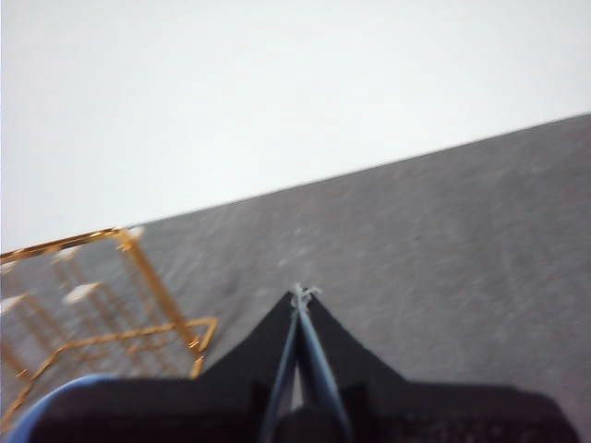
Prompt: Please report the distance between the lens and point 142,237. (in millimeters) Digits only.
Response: 805

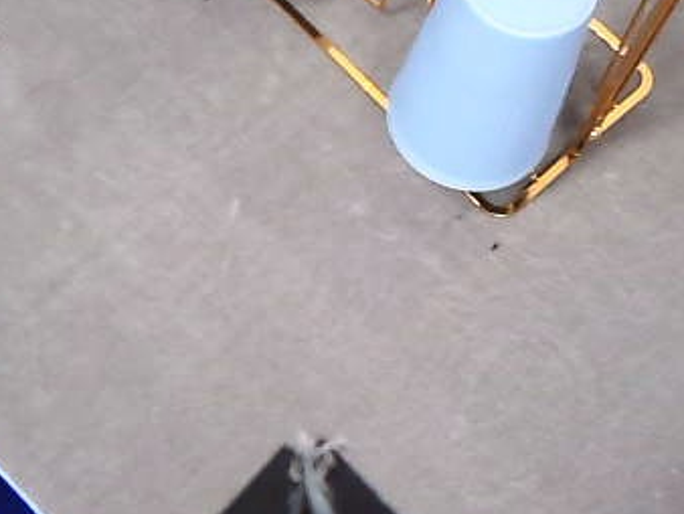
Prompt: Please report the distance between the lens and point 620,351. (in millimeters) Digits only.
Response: 466

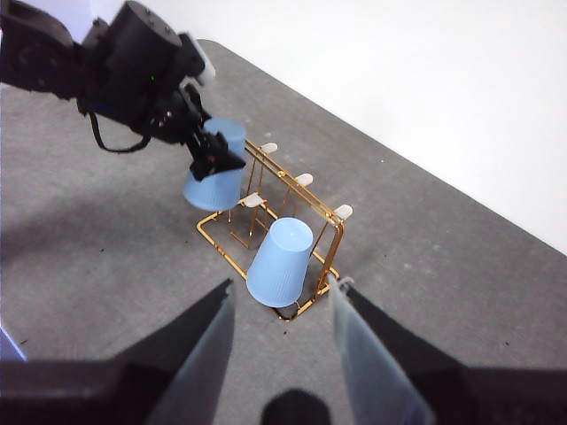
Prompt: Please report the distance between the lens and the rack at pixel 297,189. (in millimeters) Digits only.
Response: 525

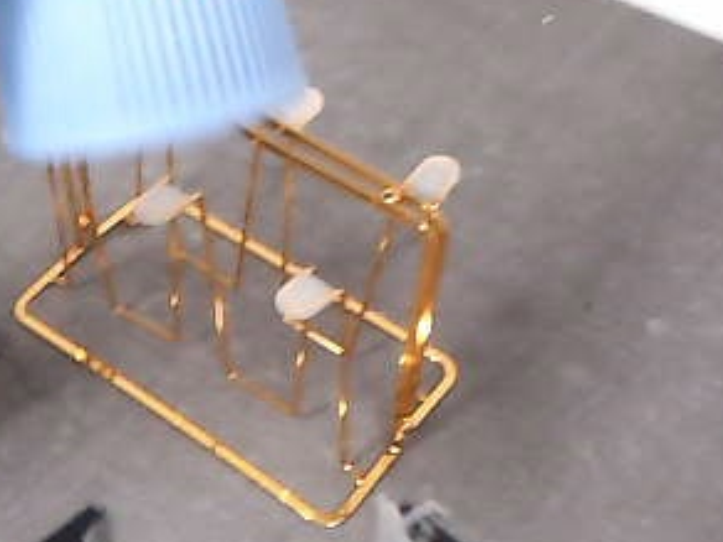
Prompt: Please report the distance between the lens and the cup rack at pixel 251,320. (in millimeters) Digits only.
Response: 631

